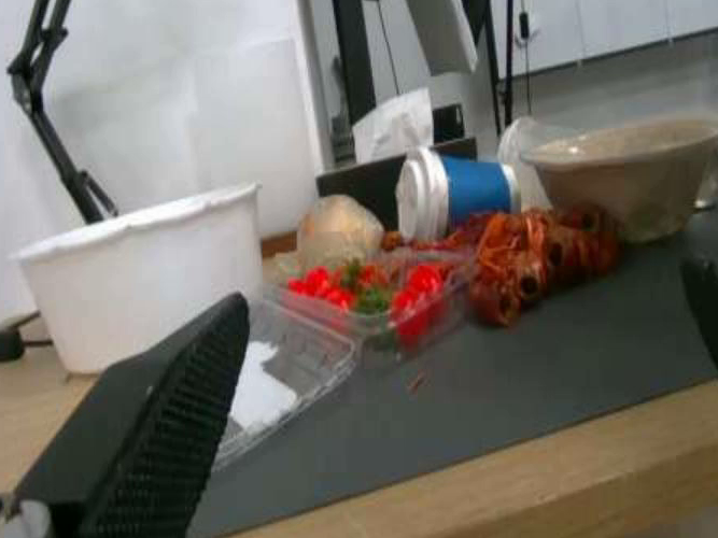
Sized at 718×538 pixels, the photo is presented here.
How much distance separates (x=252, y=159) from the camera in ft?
2.543

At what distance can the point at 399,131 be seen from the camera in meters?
0.760

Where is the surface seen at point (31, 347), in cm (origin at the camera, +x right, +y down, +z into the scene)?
(-36.1, 6.5, 62.7)

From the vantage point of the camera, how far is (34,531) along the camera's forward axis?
0.072 m

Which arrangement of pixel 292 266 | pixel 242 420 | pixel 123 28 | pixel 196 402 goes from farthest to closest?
pixel 123 28
pixel 292 266
pixel 242 420
pixel 196 402

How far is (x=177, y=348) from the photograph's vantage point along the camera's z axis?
0.102 m

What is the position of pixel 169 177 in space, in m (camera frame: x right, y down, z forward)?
(-0.276, -0.102, 0.810)

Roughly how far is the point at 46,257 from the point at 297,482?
300 millimetres

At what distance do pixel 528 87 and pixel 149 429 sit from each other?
116.76 inches

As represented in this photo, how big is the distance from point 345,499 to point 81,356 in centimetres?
33.6

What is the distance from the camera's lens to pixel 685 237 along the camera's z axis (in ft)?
1.308

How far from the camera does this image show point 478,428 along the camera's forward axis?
246 millimetres

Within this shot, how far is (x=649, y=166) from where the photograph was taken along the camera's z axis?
360 millimetres

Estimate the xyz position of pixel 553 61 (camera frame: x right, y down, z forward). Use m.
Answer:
(0.990, -0.783, 2.528)

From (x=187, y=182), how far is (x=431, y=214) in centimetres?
44.4

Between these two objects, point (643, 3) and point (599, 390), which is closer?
point (599, 390)

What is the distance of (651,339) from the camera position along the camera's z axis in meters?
0.272

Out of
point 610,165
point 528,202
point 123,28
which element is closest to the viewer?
point 610,165

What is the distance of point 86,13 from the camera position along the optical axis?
0.776 m

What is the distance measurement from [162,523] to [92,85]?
811 millimetres

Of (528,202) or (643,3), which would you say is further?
(643,3)

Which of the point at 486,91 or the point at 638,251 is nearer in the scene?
the point at 638,251

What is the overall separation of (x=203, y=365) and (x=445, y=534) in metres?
0.124
